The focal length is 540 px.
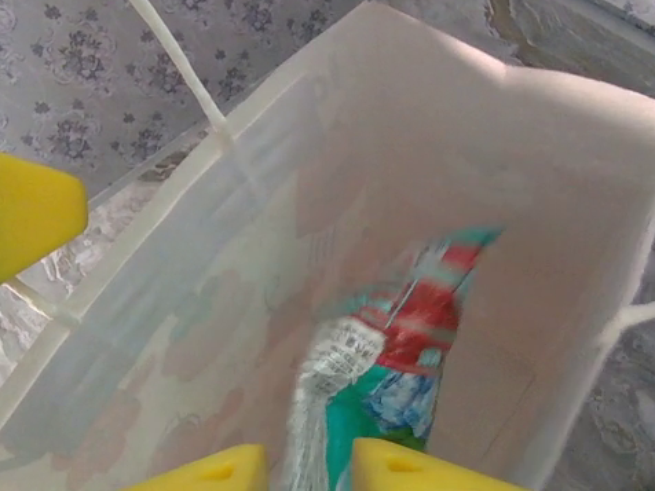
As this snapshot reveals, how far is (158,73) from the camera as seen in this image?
0.532 metres

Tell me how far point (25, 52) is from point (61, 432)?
38.4cm

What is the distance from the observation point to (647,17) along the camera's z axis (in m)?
0.508

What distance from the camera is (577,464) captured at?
0.346 meters

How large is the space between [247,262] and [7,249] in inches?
4.72

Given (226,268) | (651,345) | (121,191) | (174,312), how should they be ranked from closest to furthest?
(174,312)
(226,268)
(651,345)
(121,191)

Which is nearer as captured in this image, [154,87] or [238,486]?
[238,486]

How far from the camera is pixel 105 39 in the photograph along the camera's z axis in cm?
47.4

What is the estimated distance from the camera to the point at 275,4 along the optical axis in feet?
1.859

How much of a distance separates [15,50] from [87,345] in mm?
370

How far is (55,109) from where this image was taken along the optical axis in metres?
0.485

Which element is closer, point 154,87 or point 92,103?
point 92,103

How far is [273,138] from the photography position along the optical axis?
192mm

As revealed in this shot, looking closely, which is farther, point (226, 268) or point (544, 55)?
point (544, 55)

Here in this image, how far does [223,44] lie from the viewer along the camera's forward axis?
558mm

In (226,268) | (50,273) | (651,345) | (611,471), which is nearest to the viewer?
(226,268)

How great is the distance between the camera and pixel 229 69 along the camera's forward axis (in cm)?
58.4

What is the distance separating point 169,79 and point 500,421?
1.441 feet

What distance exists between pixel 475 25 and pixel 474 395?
1.204 feet

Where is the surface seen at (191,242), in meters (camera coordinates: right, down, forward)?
(-0.050, -0.001, 0.197)

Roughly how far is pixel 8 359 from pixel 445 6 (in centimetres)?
53.3

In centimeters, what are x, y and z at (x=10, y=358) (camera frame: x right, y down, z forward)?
(-27.5, 9.8, 44.9)

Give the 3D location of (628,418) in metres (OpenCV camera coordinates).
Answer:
(0.197, 0.114, 0.354)
